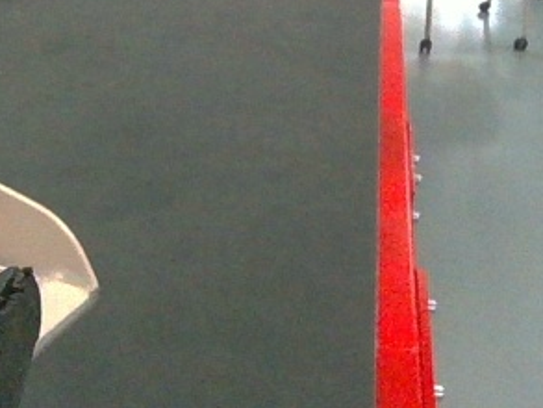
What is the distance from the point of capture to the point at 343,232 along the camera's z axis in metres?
0.658

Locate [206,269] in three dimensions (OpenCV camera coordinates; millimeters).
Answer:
(-52, 52, 604)

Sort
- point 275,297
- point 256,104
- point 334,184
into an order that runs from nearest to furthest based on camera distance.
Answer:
1. point 275,297
2. point 334,184
3. point 256,104

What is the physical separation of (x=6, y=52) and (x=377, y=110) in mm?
503

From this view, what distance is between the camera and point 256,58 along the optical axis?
3.247ft

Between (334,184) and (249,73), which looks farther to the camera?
(249,73)

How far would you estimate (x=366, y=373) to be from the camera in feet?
1.680

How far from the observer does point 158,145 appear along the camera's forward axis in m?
0.783

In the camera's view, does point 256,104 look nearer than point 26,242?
No

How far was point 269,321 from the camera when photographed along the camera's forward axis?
55.3 cm

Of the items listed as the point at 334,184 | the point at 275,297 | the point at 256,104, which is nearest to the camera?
the point at 275,297

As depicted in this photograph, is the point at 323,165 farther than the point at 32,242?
Yes

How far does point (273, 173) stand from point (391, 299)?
21.3 cm

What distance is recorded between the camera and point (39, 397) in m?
0.483

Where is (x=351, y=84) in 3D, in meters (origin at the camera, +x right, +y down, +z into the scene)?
(0.102, -0.153, 0.929)

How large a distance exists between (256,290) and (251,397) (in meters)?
0.110

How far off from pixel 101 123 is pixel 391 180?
0.328 m

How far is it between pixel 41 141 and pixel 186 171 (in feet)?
0.554

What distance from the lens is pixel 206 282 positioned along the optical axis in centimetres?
58.9

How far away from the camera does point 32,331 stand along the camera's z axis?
10.4cm

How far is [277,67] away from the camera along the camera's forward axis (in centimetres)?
96.8

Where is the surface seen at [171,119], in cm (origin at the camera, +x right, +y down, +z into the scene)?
(-11.3, -9.6, 83.5)
